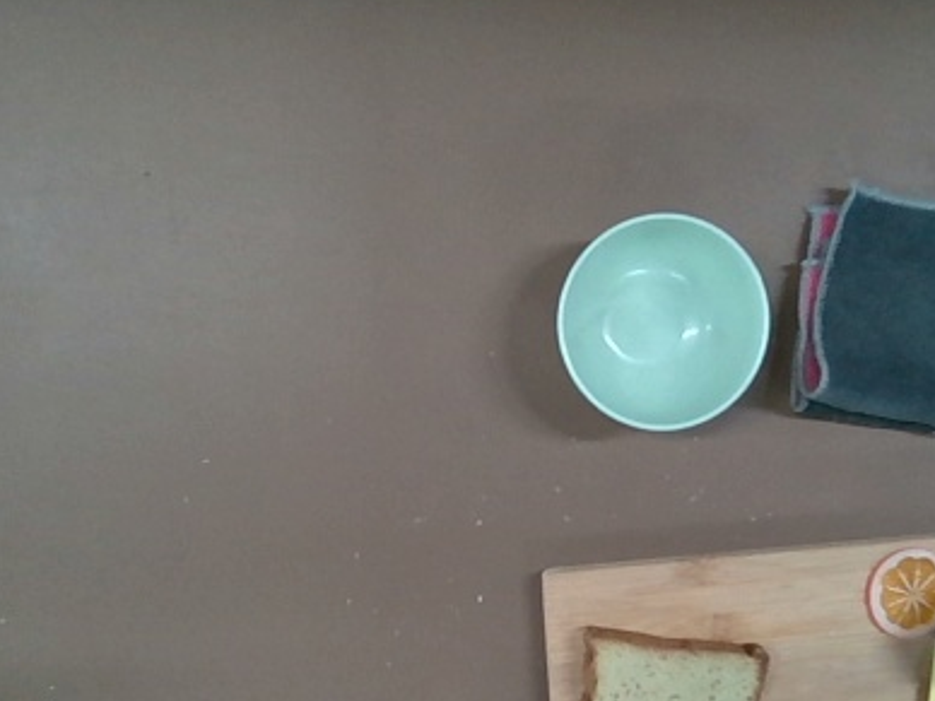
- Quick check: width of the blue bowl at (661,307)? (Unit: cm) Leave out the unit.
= 12.0
